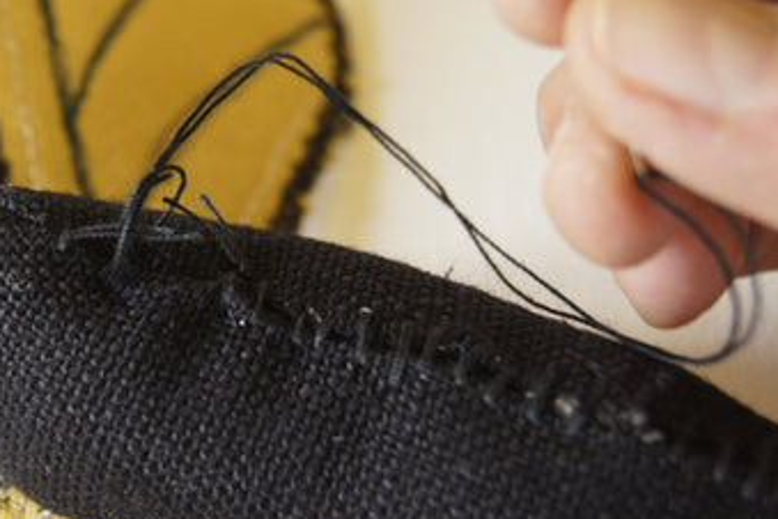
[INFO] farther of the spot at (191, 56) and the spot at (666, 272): the spot at (191, 56)
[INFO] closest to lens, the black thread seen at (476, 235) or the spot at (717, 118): the spot at (717, 118)
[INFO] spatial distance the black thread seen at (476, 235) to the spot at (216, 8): 57 mm
